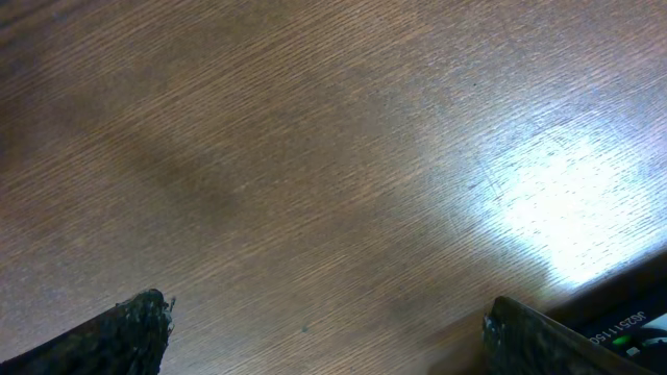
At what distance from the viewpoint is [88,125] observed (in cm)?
20.1

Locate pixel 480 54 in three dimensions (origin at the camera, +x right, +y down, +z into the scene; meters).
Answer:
(0.092, -0.081, 0.206)

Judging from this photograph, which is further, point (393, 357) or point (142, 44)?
point (393, 357)

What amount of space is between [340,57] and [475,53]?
8.3 centimetres

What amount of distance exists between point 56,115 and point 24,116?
18 millimetres

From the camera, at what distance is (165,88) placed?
20.0 centimetres

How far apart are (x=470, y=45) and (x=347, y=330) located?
0.196 m

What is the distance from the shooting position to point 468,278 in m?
0.222

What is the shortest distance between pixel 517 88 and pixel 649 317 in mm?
157

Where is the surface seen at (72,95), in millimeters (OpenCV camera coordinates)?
(-153, -54, 198)

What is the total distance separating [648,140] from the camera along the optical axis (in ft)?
0.711

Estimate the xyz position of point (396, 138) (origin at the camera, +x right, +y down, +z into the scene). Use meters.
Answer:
(0.041, -0.030, 0.209)

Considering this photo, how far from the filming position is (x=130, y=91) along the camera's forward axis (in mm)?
199

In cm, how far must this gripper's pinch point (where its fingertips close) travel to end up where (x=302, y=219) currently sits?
12.0

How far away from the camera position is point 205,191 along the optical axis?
20.8 centimetres

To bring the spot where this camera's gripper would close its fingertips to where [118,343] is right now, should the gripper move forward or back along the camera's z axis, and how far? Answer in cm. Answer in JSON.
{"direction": "back", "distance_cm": 2.1}

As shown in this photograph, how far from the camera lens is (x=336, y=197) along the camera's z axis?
0.695 feet

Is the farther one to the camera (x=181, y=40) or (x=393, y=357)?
(x=393, y=357)

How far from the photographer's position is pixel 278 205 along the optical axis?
211mm

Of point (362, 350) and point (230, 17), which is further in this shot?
point (362, 350)

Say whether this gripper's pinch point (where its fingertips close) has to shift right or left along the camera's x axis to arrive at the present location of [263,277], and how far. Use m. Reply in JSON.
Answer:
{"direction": "left", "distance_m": 0.043}

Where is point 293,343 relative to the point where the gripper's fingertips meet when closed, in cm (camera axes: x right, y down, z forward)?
(-2.4, 6.8, 12.7)

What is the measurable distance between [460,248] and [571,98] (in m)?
0.118

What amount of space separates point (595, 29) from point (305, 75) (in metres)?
0.181

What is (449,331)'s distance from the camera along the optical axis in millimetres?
226
